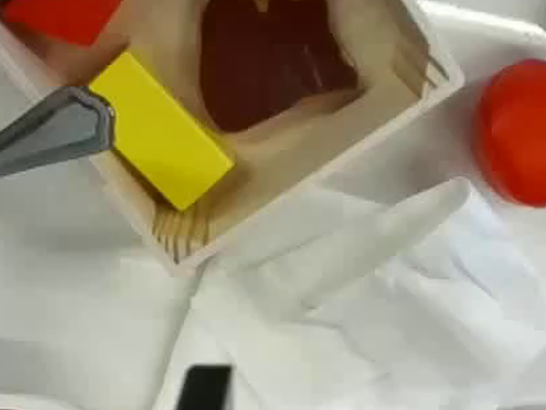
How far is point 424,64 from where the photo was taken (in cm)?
35.7

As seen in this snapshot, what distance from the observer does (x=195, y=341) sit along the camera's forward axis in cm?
44.6

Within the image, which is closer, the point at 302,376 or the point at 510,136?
the point at 510,136

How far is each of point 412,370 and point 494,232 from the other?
0.080 meters

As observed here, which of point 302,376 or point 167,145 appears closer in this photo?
point 167,145

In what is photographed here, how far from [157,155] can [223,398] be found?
255mm

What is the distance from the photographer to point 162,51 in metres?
0.406

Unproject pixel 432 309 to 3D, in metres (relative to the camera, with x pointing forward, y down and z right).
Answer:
(0.387, 0.042, 0.064)

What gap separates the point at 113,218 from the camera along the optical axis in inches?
16.88

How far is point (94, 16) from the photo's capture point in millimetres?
371

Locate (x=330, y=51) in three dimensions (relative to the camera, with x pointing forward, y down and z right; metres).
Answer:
(0.402, -0.062, 0.024)

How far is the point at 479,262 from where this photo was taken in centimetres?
38.0

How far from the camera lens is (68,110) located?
33.0cm

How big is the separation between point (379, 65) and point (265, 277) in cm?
10.1

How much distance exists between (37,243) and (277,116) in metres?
0.120

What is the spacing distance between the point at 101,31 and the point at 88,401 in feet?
0.562

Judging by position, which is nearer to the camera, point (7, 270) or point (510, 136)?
point (510, 136)

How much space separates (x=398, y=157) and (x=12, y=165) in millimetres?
168

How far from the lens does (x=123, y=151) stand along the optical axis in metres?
0.388

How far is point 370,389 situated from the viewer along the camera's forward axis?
0.442 meters

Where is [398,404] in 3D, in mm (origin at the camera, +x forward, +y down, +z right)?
(447, 93, 59)
